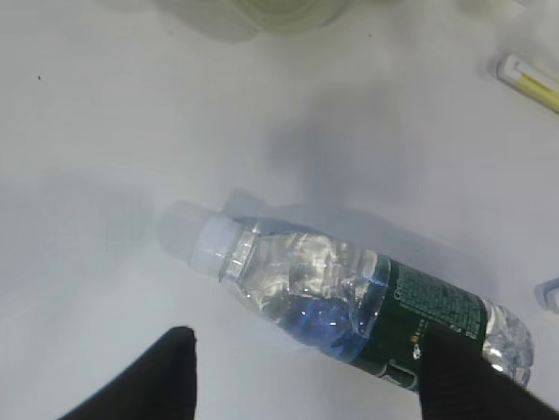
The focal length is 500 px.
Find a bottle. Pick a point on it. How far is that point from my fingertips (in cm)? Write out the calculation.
Where the fingertips would meet: pixel (309, 361), depth ≈ 12.0 cm
Bottle: pixel (355, 304), depth ≈ 24.5 cm
Forward = object depth - fingertip depth = 24.5 - 12.0 = 12.5 cm
Right of the fingertips ≈ 2.5 cm
Down from the fingertips ≈ 0.5 cm
Straight-line distance = √(forward² + right² + down²) = √(12.5² + 2.5² + 0.5²) = 12.8 cm
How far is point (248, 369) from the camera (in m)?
0.29
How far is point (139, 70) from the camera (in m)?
0.30
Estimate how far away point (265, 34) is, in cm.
30.8
